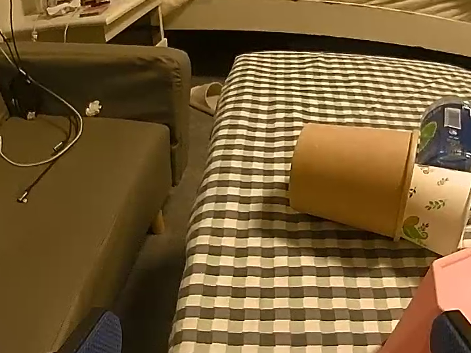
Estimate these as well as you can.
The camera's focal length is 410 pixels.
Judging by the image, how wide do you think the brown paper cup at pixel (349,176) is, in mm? 86 mm
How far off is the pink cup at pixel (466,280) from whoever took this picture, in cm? 17.6 cm
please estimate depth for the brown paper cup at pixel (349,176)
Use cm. 28.3 cm
